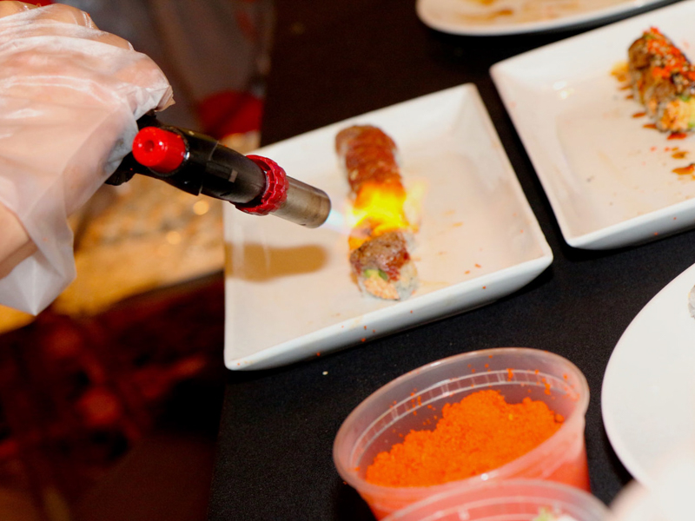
In this image, the depth of the sushi roll piece at <377, 214> is roughly 70.5 cm.
Looking through the camera, the white rectangular plate at <446, 253> is about 69.0 cm away.
The extra depth of the surface at <417, 187> over the butane blow torch at <221, 174> is 22.6 cm.
Seen from the camera, the surface at <466, 245> lies at a depth of 68.8 cm.
Seen from the camera, the surface at <435, 444> lies at a depth of 50.5 cm.
The scene depth at the surface at <245, 239> is 78.0 cm.
Measured in 3D, the distance from the surface at <417, 187> to the white rectangular plate at <446, 253> is 9.4 cm.
